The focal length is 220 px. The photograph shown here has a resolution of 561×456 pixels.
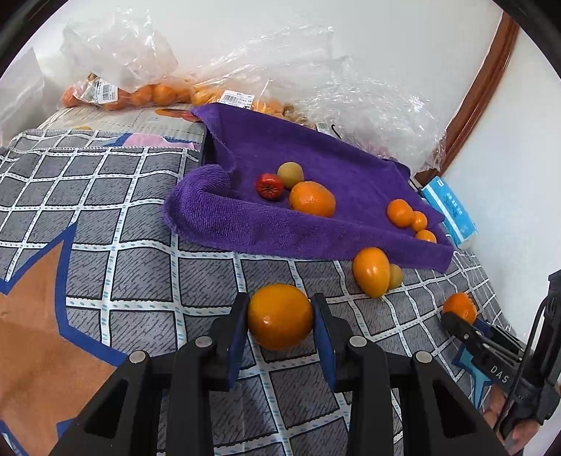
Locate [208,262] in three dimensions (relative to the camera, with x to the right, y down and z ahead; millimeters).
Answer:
(-45, 22, 134)

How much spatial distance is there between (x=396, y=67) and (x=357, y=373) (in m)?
0.60

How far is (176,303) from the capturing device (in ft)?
0.35

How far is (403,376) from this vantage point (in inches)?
2.27

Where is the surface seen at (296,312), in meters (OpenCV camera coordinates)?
(0.007, 0.038, 0.097)

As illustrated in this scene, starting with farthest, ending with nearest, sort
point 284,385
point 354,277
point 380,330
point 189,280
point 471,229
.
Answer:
point 471,229 > point 354,277 > point 380,330 > point 189,280 > point 284,385

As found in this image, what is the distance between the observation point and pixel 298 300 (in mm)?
101

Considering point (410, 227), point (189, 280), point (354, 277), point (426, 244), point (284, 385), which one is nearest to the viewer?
point (284, 385)

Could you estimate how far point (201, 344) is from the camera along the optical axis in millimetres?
70

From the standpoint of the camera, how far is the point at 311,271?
165mm

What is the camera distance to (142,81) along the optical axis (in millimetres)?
194

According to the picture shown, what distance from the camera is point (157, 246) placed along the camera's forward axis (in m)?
0.12

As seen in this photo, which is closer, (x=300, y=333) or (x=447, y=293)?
(x=300, y=333)

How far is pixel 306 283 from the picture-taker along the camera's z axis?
0.503 ft

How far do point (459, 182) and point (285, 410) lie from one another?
2.510ft

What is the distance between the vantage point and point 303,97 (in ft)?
1.17

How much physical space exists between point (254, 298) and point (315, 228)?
0.07m

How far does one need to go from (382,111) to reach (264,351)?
0.41 metres

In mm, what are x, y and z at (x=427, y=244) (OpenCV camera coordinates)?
(165, 16, 211)

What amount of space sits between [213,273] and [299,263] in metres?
0.07

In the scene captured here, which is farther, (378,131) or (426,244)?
(378,131)

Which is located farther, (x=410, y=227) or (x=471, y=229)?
(x=471, y=229)

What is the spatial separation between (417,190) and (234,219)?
1.623 ft
